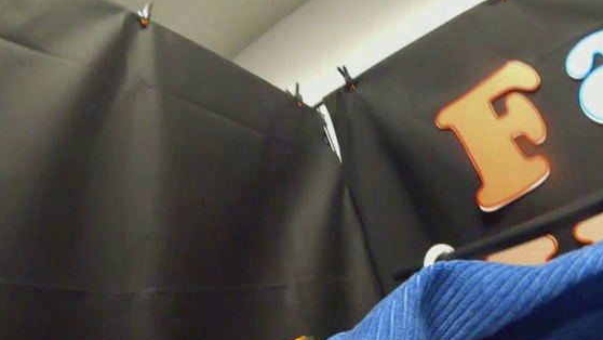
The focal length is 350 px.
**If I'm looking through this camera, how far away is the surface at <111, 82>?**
Roughly 0.551 meters.

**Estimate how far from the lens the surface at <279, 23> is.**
2.126 meters from the camera.

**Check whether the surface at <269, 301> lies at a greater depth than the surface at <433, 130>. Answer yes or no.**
No

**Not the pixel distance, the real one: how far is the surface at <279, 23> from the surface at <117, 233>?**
roughly 2.068 meters

